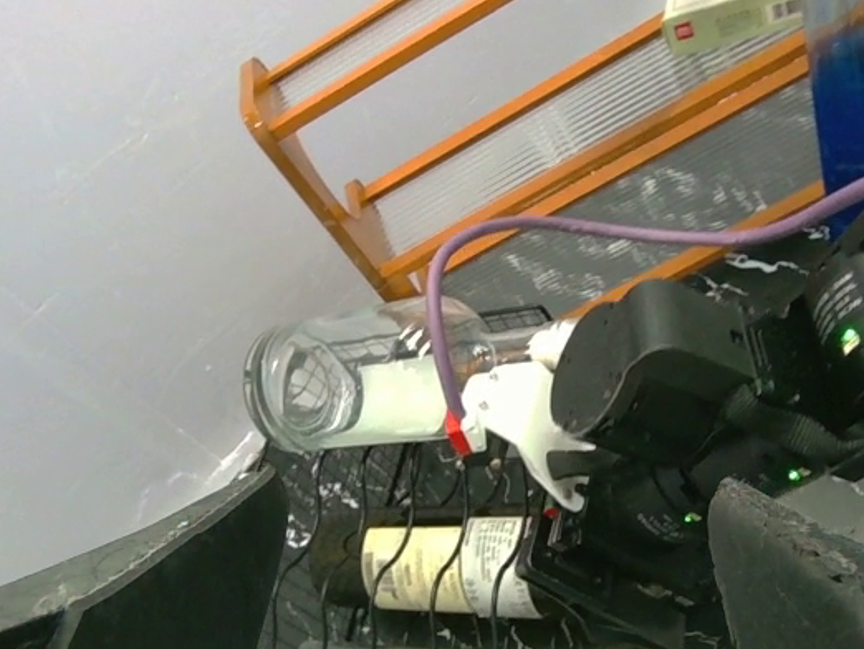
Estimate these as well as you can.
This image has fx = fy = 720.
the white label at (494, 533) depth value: 17.8 in.
